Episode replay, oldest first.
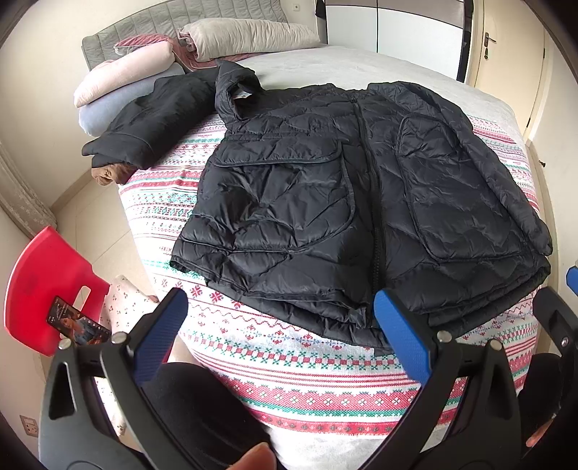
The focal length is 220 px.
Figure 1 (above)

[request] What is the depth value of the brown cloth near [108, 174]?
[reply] 404 mm
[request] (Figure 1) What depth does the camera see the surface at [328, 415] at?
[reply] 152 mm
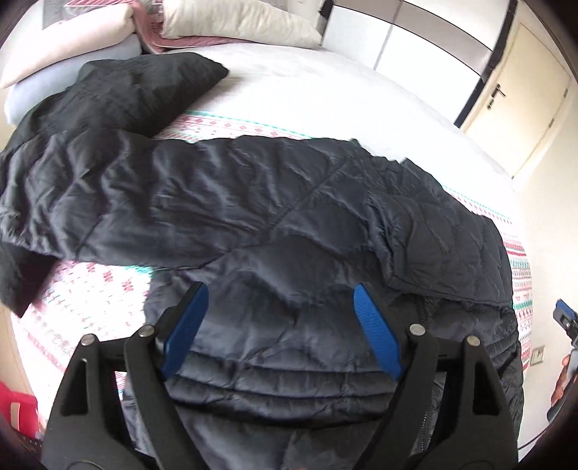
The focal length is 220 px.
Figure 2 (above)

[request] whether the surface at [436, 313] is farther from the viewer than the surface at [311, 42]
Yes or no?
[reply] no
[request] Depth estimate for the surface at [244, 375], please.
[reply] 142 mm
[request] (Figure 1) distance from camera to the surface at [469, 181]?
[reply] 237 mm
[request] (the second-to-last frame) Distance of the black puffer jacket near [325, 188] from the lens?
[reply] 255 mm
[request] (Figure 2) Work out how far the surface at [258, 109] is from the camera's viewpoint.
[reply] 433 mm
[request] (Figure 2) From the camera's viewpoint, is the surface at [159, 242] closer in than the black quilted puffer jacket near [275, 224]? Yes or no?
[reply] yes
